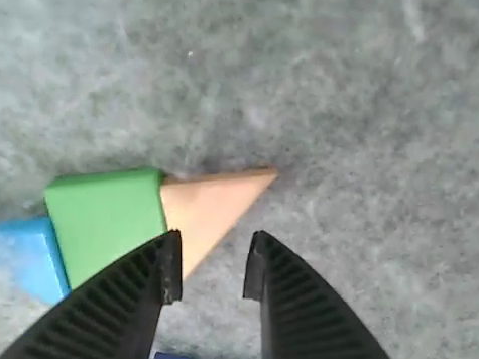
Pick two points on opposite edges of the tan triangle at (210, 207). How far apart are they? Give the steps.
Physical size ≈ 2.2 cm
Endpoints: (178, 178), (231, 226)
Size in pixels = √((231 - 178)² + (226 - 178)²) = 72 px
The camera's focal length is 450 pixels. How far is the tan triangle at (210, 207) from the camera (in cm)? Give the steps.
Depth = focal length · physical size / size in pixels = 450 · 2.2 / 72 = 13.8 cm
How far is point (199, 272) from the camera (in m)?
0.152
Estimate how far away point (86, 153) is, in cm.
14.1
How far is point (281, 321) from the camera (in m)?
0.094
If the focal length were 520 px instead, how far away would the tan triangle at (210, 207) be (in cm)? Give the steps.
Depth = focal length · physical size / size in pixels = 520 · 2.2 / 72 = 15.9 cm
